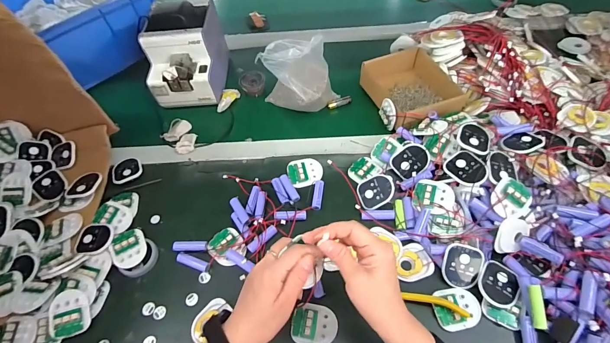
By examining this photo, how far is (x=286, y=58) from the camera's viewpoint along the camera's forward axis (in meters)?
0.55

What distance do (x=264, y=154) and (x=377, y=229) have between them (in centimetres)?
23.8

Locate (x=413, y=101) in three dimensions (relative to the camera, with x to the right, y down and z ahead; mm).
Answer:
(211, -136, 645)

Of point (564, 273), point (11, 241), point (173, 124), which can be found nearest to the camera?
point (564, 273)

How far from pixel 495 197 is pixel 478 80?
0.797ft

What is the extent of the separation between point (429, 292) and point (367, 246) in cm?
17.1

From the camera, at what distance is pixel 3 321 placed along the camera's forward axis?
45.6 centimetres

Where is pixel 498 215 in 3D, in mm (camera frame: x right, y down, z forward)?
(265, 60, 455)

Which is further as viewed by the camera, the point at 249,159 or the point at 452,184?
the point at 249,159

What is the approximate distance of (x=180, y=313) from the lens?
0.46 meters

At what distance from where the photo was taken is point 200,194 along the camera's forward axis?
556 mm

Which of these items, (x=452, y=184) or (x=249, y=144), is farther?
(x=249, y=144)

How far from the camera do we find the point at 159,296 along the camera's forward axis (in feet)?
1.54

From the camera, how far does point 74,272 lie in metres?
0.47

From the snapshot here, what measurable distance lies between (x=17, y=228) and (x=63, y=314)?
0.581 ft

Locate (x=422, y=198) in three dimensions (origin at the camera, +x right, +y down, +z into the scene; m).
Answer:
(0.175, 0.040, 0.495)

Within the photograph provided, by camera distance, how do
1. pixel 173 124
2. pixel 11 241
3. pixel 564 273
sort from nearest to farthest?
pixel 564 273
pixel 11 241
pixel 173 124

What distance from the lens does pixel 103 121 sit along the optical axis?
1.885 ft

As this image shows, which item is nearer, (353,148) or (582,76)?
(353,148)

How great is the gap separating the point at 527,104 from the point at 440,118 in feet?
0.52

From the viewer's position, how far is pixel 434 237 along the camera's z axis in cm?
47.0

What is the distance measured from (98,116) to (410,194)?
21.09 inches

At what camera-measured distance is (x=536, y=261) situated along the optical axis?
17.50 inches
